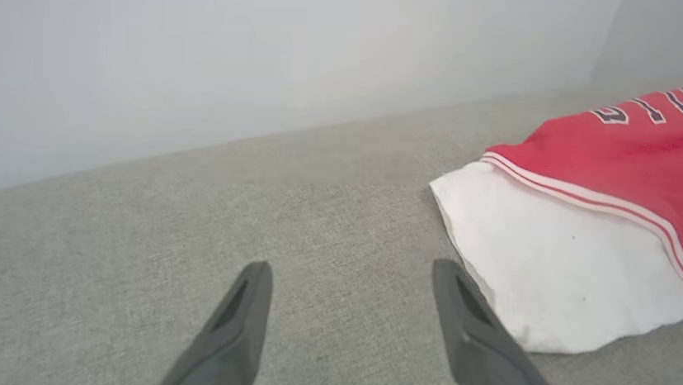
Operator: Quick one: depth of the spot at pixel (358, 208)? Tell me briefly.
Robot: The distance from the camera to the spot at pixel (358, 208) is 255 millimetres.
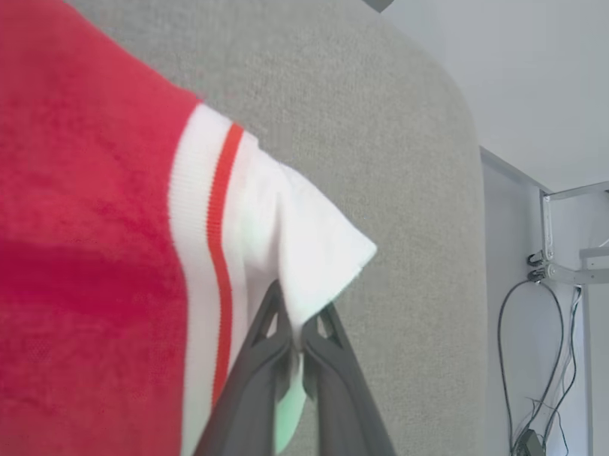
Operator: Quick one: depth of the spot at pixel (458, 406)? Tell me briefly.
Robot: The distance from the camera to the spot at pixel (458, 406) is 288 millimetres.
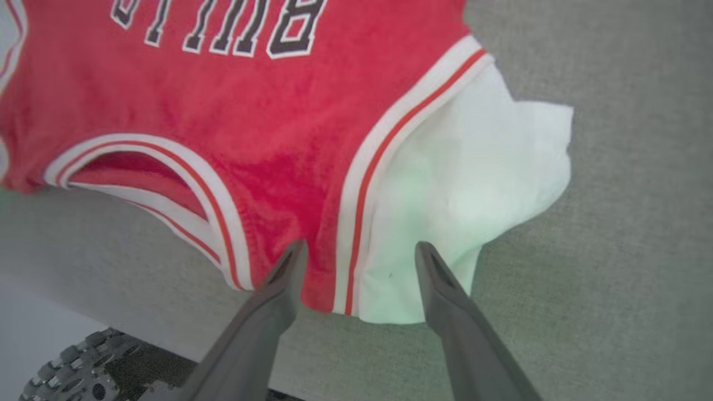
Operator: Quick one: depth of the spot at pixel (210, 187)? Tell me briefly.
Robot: The distance from the camera to the spot at pixel (210, 187) is 155 millimetres.
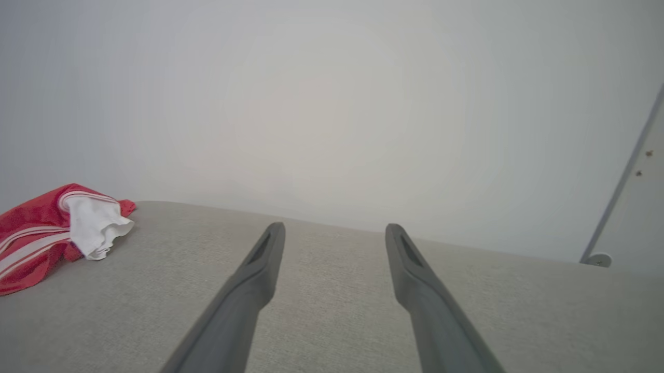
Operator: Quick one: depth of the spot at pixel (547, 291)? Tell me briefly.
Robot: The distance from the camera to the spot at pixel (547, 291) is 282 millimetres.
